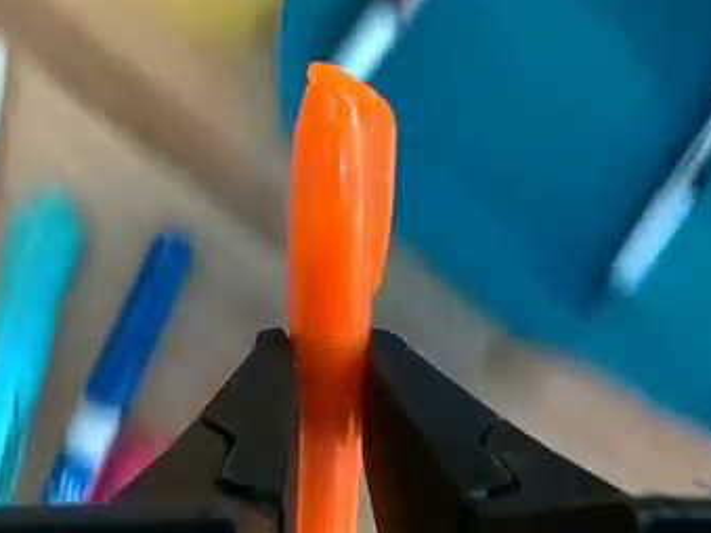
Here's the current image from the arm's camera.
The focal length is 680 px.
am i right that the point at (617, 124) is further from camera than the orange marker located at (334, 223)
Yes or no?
Yes.
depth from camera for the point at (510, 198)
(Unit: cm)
Approximately 19.6 cm.
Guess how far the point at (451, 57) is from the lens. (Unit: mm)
It's about 191 mm away.
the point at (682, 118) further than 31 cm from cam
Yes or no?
No.
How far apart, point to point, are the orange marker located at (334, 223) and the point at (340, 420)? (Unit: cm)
About 3.0 cm apart.
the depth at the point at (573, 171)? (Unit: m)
The depth is 0.201 m.
